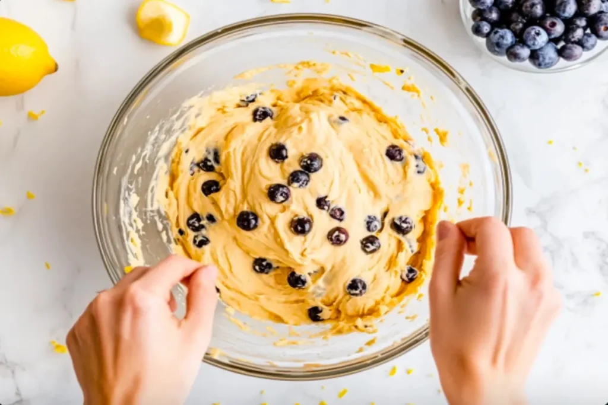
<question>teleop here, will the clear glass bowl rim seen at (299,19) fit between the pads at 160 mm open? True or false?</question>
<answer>false</answer>
